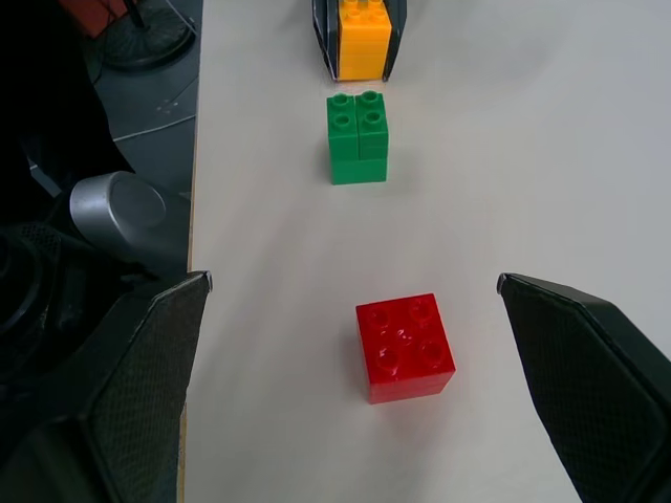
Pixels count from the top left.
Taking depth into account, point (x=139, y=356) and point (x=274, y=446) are 12 cm apart.
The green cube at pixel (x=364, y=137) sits 21 cm from the camera.
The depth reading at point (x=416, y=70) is 29 cm.
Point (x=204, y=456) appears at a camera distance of 16 cm.
